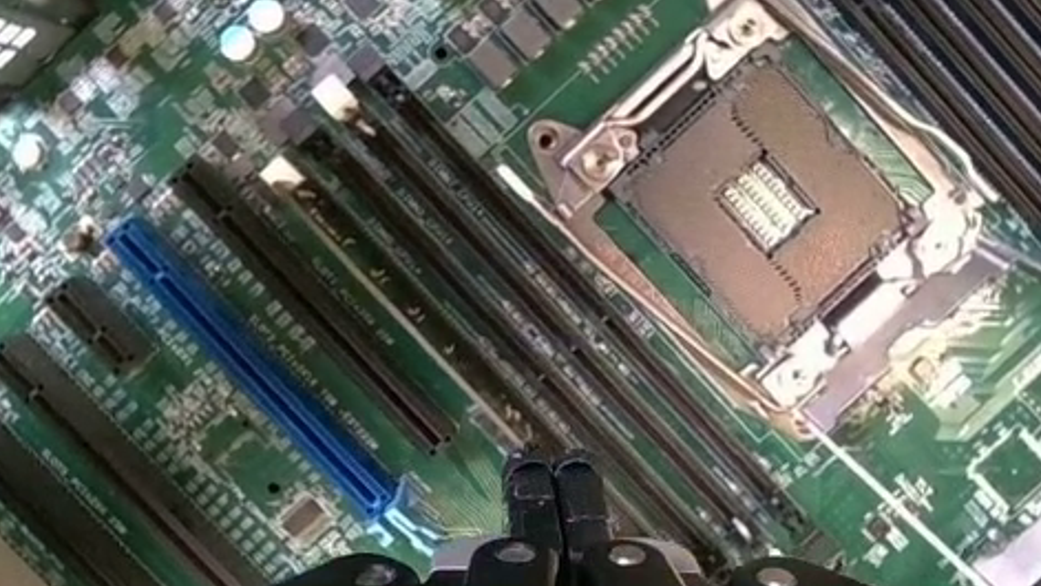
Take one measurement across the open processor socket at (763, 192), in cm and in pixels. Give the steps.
True span ≈ 8.5 cm
Opposite edges: (641, 80), (910, 329)
Span in pixels = √((910 - 641)² + (329 - 80)²) = 367 px
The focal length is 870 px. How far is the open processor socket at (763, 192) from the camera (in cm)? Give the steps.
Depth = focal length · true span / span in pixels = 870 · 8.5 / 367 = 20.1 cm
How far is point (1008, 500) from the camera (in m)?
0.213
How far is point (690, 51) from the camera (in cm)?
20.5
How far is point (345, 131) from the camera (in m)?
0.205
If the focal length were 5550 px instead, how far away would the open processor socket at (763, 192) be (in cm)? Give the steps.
Depth = focal length · true span / span in pixels = 5550 · 8.5 / 367 = 128.5 cm
